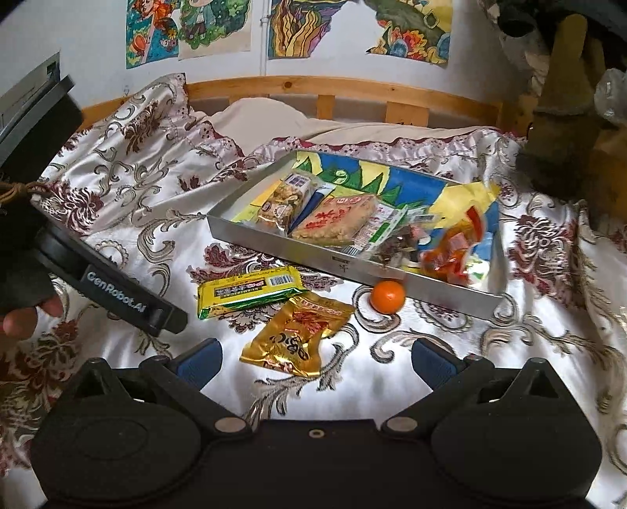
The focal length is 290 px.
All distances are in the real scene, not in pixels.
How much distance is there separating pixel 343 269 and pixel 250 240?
119mm

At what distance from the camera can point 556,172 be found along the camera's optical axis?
0.350 meters

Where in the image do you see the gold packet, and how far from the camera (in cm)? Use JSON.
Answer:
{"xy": [296, 336], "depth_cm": 24.4}

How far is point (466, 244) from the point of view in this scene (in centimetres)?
24.5

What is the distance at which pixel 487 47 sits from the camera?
560mm

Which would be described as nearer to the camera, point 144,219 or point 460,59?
point 144,219

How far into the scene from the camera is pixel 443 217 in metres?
0.412

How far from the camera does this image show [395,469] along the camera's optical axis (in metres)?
0.043

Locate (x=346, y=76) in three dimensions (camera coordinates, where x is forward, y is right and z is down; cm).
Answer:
(71.0, 8.4, -56.3)

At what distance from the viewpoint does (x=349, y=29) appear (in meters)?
0.621

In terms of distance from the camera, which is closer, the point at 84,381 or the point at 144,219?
the point at 84,381

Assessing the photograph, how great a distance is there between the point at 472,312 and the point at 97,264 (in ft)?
1.011

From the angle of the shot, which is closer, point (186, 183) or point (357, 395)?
point (357, 395)

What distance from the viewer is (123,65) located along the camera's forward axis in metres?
0.705

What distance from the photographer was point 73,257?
10.1 centimetres

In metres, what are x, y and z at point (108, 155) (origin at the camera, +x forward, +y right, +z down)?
(0.421, -0.397, -0.219)

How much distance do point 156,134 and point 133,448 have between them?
2.403 ft

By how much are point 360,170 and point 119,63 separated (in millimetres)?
1044
